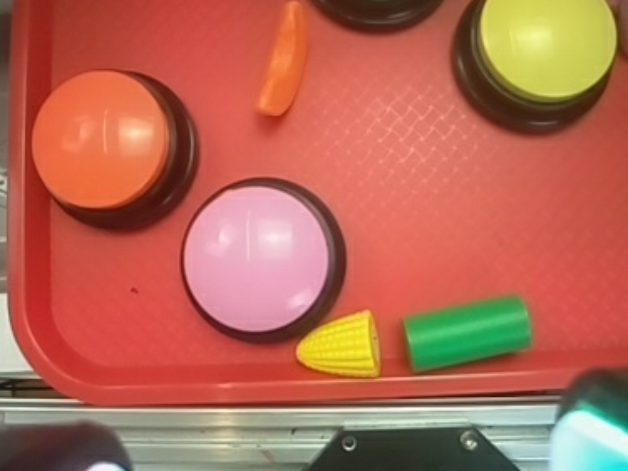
(1) If each half of the frame held a separate inventory, which half's inventory, right or left, would contain the orange button located at [99, 143]?
Solution: left
(2) Rotate the picture 90 degrees anticlockwise: which edge, top or bottom, is the red tray located at [620, 220] now closer to?
Solution: top
(3) In an unaltered print of this photo, which half, right or left, should you tell a friend to check for the part of the red tray located at [620, 220]?
Solution: right
